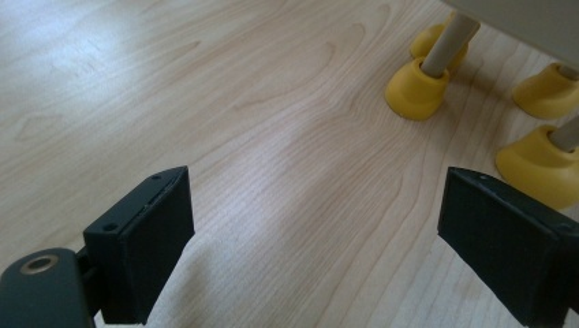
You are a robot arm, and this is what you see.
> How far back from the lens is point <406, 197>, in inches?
Looks like 6.2 inches.
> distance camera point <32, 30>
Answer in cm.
Approximately 17.4 centimetres.
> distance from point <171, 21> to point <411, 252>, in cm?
About 20.5 centimetres.
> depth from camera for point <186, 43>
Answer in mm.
The depth is 191 millimetres.
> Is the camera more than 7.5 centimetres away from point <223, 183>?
Yes
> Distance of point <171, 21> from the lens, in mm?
It's 201 millimetres away.
